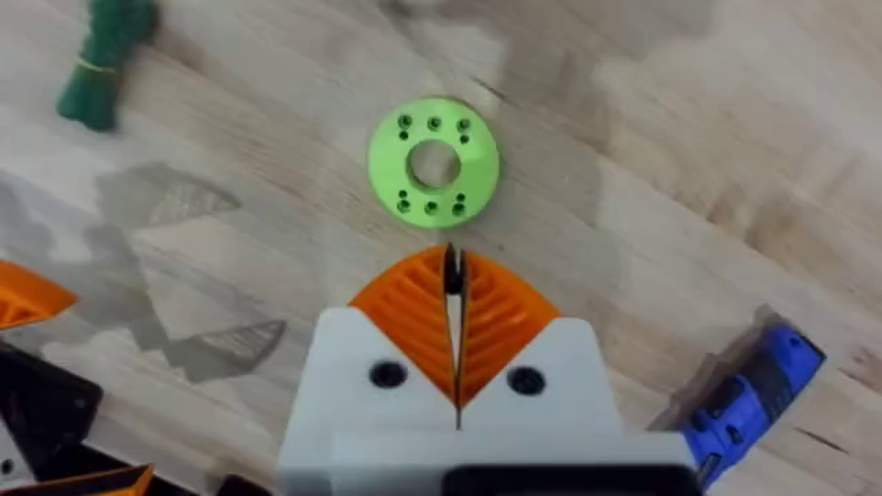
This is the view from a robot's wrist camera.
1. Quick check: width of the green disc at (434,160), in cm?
8.9 centimetres.
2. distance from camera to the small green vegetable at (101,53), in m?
0.318 metres.
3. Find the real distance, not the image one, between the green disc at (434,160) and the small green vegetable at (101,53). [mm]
223 millimetres.
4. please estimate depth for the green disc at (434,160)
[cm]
35.8 centimetres.
